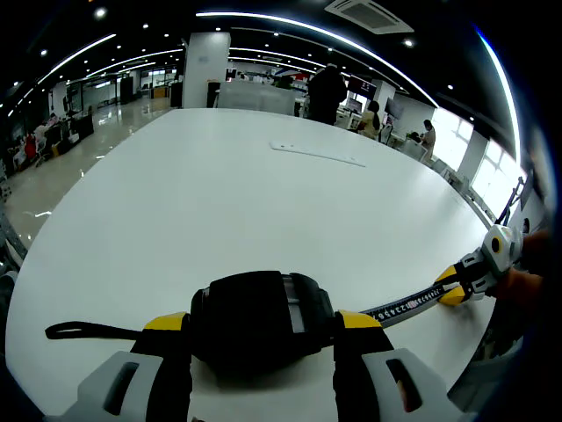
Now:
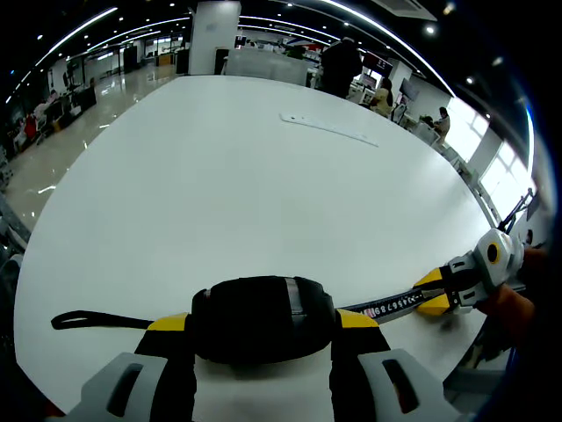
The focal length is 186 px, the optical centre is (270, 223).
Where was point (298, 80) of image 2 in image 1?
[286, 110]
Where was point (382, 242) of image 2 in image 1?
[375, 252]
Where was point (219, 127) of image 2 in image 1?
[213, 156]
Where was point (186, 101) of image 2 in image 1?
[182, 132]
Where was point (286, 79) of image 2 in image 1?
[275, 110]
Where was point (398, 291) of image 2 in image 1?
[396, 297]
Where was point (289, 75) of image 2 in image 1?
[278, 105]
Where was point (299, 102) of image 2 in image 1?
[288, 131]
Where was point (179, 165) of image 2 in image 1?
[176, 190]
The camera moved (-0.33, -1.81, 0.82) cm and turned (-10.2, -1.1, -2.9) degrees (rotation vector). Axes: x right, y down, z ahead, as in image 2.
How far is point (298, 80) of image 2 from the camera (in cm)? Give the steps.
Match in image 1: (286, 110)
Lens distortion: too large to triangulate
Depth ~ 81.1 cm
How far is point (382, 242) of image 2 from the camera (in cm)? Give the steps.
Match in image 1: (375, 252)
Lens distortion: too large to triangulate
Depth ~ 22.2 cm
